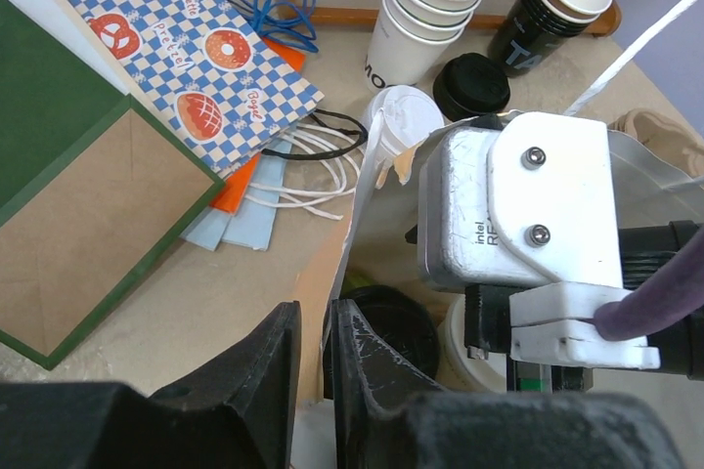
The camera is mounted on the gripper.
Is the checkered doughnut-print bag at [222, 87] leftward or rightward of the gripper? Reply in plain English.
I'm going with left.

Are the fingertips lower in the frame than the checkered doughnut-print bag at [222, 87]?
Yes.

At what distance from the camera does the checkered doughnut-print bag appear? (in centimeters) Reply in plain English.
Maybe 40.7 cm.

